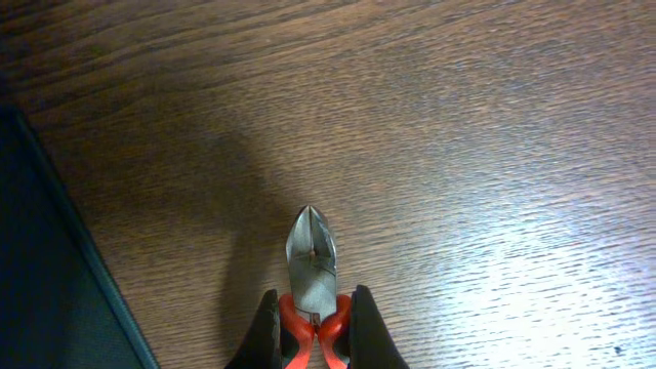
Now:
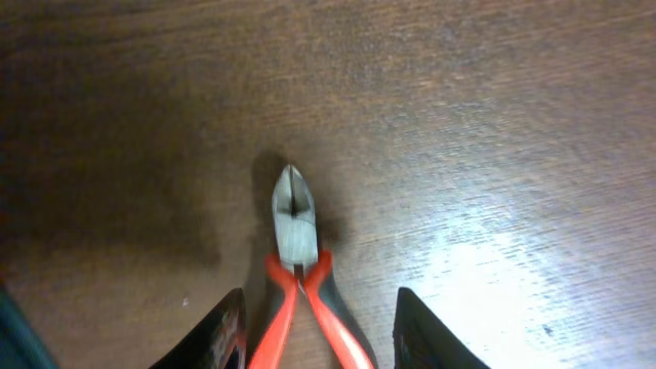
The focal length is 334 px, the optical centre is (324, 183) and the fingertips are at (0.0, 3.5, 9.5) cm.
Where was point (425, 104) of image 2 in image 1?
[480, 127]
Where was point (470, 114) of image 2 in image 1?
[525, 134]
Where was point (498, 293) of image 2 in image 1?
[559, 308]
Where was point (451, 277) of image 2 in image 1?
[509, 290]
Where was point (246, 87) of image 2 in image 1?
[318, 118]
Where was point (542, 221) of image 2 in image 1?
[604, 237]
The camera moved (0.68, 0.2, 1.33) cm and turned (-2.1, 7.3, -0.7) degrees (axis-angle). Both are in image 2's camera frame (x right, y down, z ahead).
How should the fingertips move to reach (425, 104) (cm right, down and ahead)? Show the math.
Match in image 1: (480, 127)
Lens distortion: small
Without the rotation = (480, 127) rotated by (2.1, -7.3, 0.7) degrees = (432, 119)
Parallax in y = 119 - 104 = 15 px
Pixels from centre = 119 - 183 = -64 px
Depth = (focal length * move down - pixels from centre * move ahead) / parallax = (334 * 0.2 - (-64) * 1.33) / 15 = (66.8 - (-85.12)) / 15 = 151.92 / 15 = 10.1 cm
Right of the camera = (x - centre x) * depth / focal length = (425 - 324) * 10.1 / 334 = 3.1 cm
Down from the camera = (y - centre y) * depth / focal length = (104 - 183) * 10.1 / 334 = -2.4 cm
From the fingertips = (right, down, depth) - fingertips = (3.1, -2.4, 10.1) - (0.0, 3.5, 9.5) = (3.1, -5.9, 0.6) cm
Between the fingers? no
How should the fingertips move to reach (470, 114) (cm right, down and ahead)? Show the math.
Match in image 1: (525, 134)
Lens distortion: small
Without the rotation = (525, 134) rotated by (2.1, -7.3, 0.7) degrees = (472, 127)
Parallax in y = 127 - 114 = 13 px
Pixels from centre = 127 - 183 = -56 px
Depth = (focal length * move down - pixels from centre * move ahead) / parallax = (334 * 0.2 - (-56) * 1.33) / 13 = (66.8 - (-74.48)) / 13 = 141.28 / 13 = 10.9 cm
Right of the camera = (x - centre x) * depth / focal length = (470 - 324) * 10.9 / 334 = 4.8 cm
Down from the camera = (y - centre y) * depth / focal length = (114 - 183) * 10.9 / 334 = -2.3 cm
From the fingertips = (right, down, depth) - fingertips = (4.8, -2.3, 10.9) - (0.0, 3.5, 9.5) = (4.8, -5.8, 1.4) cm
Between the fingers? no
